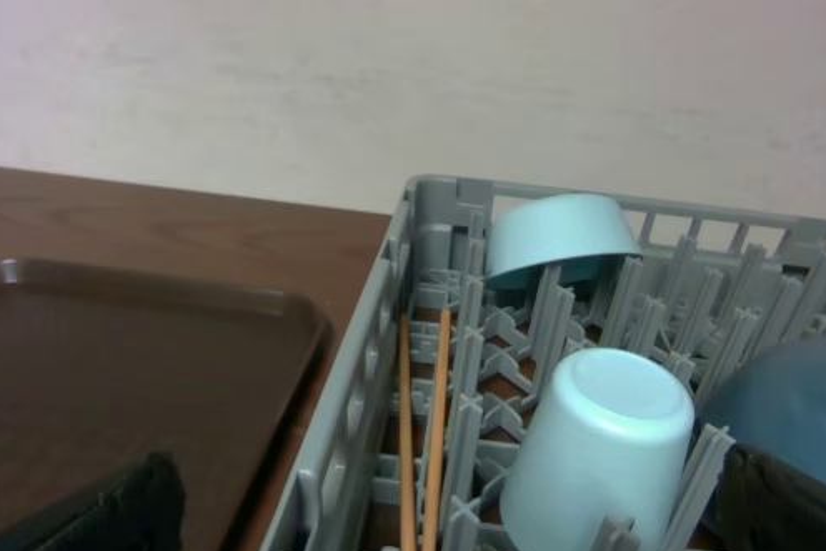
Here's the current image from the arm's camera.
How far sideways must you move the gripper to be aligned with the cup seen at <597, 468>? Reply in plain English. -> Estimate: 60 millimeters to the right.
Relative to my fingertips, how far to the side is the brown serving tray seen at <89, 365>? Reply in plain English. -> It comes to 234 millimeters to the left.
camera to the cup seen at <597, 468> distance pls
Reply in plain English. -> Maybe 205 millimeters.
